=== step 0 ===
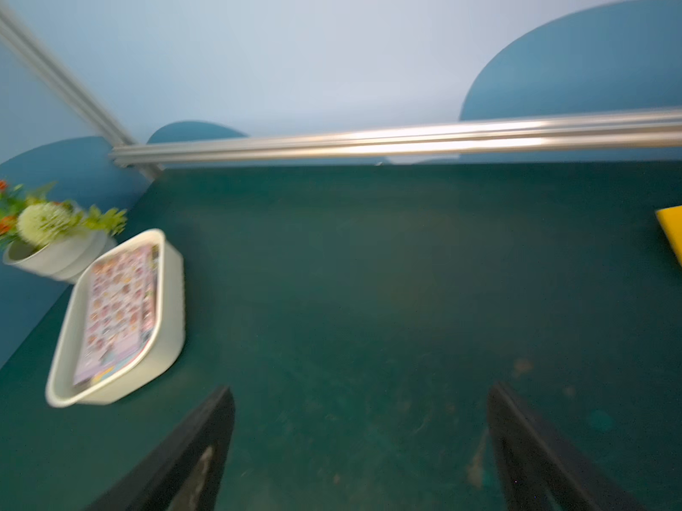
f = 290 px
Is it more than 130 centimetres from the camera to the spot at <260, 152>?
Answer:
no
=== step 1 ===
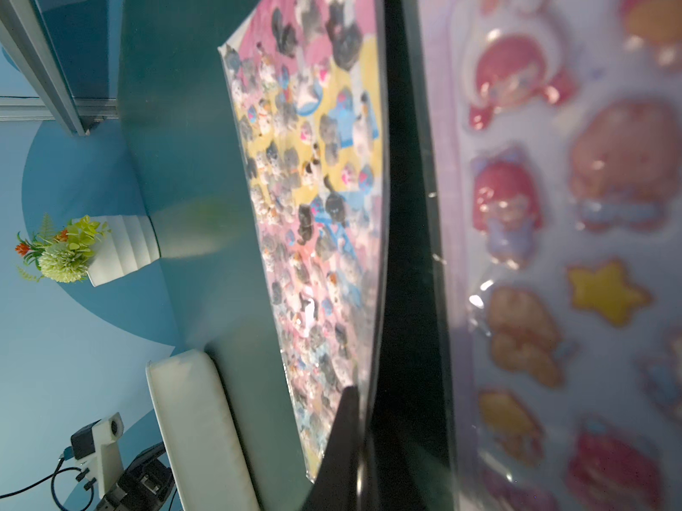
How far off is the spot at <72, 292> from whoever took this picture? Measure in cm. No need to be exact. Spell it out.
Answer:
sixty-five centimetres
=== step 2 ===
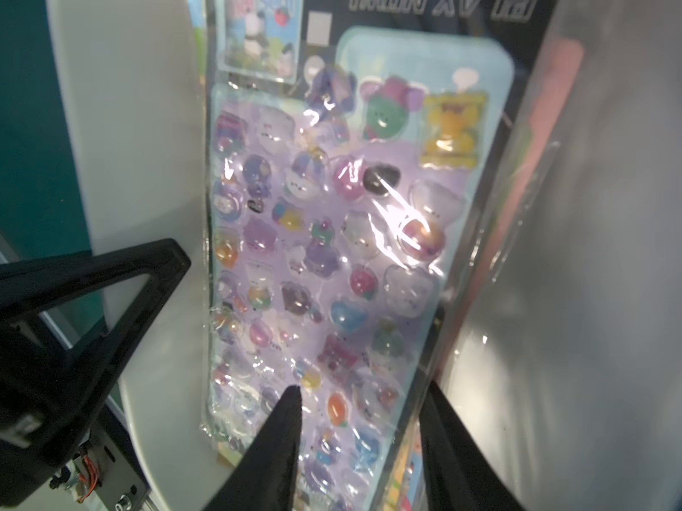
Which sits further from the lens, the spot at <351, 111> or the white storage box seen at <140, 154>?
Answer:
the white storage box seen at <140, 154>
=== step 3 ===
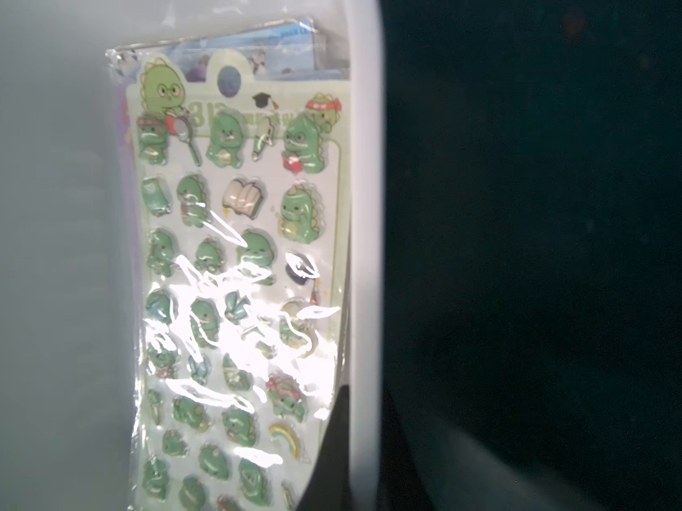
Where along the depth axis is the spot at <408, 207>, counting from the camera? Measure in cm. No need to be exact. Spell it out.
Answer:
eleven centimetres
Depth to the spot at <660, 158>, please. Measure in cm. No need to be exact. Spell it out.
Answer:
seven centimetres
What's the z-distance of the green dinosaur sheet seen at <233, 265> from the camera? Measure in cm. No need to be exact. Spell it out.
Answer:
twelve centimetres
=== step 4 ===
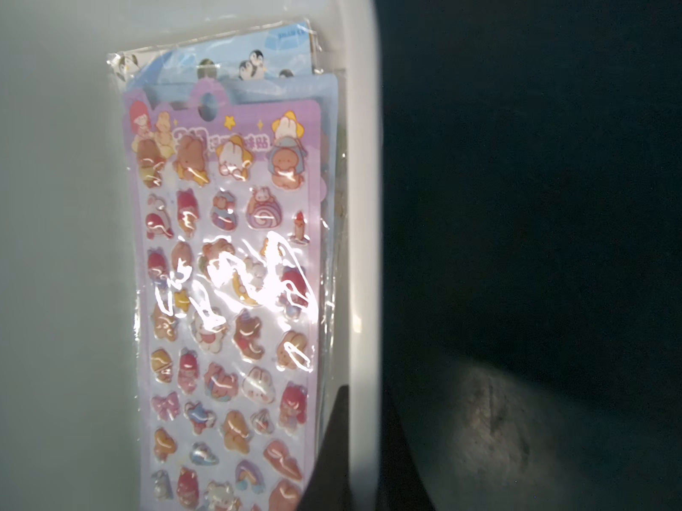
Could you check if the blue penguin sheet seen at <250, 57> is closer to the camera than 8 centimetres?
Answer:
no
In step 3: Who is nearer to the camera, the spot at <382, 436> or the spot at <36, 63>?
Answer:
the spot at <382, 436>
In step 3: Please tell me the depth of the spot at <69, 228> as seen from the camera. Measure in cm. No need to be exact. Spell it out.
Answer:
thirteen centimetres
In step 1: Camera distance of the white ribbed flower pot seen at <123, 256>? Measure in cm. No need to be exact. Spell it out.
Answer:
fifty-six centimetres
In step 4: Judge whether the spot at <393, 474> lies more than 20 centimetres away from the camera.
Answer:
no
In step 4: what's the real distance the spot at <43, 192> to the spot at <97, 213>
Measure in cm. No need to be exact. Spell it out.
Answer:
two centimetres
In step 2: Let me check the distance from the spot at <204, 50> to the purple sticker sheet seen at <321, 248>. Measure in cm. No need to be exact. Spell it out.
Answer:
eight centimetres
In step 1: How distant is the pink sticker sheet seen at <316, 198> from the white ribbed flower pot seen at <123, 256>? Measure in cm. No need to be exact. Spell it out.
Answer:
sixty-two centimetres
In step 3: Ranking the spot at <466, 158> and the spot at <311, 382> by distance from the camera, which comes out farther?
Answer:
the spot at <311, 382>
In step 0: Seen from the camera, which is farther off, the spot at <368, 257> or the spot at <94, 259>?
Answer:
the spot at <94, 259>
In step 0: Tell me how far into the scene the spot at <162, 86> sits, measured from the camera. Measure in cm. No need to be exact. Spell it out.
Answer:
fifty-seven centimetres
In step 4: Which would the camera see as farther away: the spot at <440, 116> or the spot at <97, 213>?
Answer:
the spot at <440, 116>
